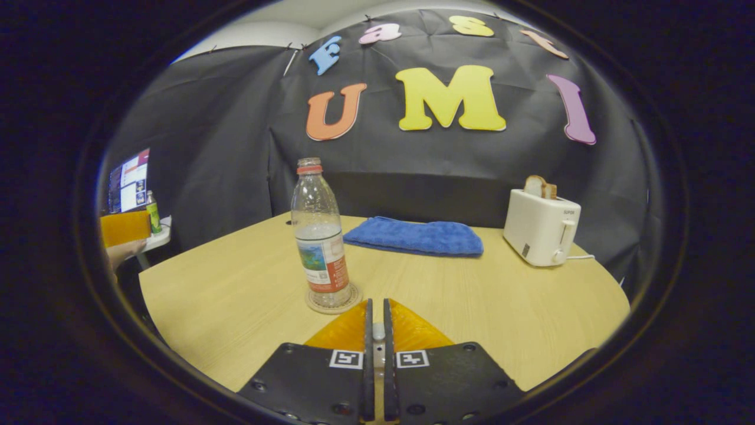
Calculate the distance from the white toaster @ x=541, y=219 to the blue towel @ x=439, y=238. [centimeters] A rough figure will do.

That's roughly 26 cm.

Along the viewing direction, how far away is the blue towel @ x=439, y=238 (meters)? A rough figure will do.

That's 0.47 m.

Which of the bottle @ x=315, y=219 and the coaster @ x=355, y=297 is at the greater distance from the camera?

the coaster

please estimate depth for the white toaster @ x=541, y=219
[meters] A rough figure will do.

Looks like 0.31 m.

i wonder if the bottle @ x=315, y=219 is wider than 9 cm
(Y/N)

N

